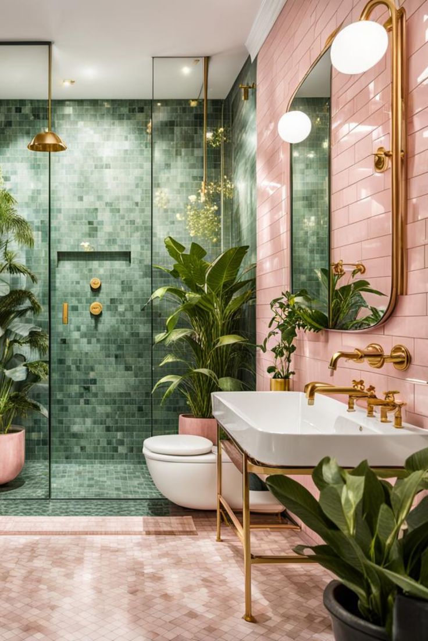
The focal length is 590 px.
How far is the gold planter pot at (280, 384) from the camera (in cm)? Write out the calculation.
Endpoints: (269, 384), (290, 385)
Physical size ≈ 10.6 cm
Size in the image = √((290 − 269)² + (385 − 384)²) = 21 px
Distance from the camera = focal length × physical size ÷ size in the image = 590 × 10.6 ÷ 21 = 297.8 cm
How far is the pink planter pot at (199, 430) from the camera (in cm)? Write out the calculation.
Endpoints: (178, 425), (217, 432)
Physical size ≈ 25.7 cm
Size in the image = √((217 − 178)² + (432 − 425)²) = 40 px
Distance from the camera = focal length × physical size ÷ size in the image = 590 × 25.7 ÷ 40 = 379.1 cm
